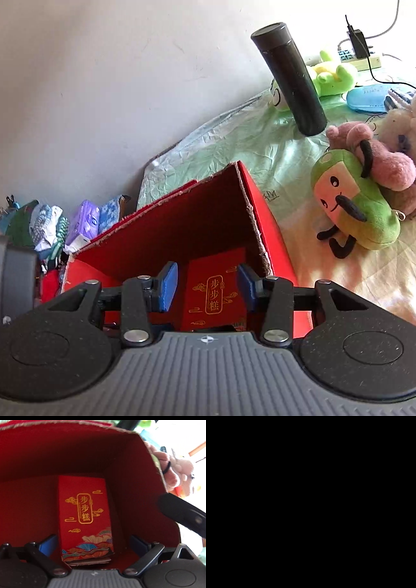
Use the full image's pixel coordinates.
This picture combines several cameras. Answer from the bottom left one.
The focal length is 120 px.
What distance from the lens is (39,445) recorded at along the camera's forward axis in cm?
13.9

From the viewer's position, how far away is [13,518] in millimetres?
171

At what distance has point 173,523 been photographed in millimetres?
144

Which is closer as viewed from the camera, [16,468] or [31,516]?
[16,468]

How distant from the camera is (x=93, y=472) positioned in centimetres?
25.9

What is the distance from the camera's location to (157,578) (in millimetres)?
53

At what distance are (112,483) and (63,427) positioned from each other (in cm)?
15.0

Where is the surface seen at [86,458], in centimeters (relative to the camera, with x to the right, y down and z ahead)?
(-2.9, -8.0, 20.5)

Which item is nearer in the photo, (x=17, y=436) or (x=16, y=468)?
(x=17, y=436)

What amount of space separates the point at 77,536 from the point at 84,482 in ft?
0.284

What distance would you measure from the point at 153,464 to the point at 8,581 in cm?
19.5

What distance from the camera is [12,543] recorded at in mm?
160

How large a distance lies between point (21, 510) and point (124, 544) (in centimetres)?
21.3

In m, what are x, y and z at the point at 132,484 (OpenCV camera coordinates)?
(0.051, -0.033, 0.201)

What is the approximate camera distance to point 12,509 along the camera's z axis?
17.4 cm

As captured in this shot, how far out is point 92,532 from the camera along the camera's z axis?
18.2cm

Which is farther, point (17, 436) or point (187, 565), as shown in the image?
point (17, 436)
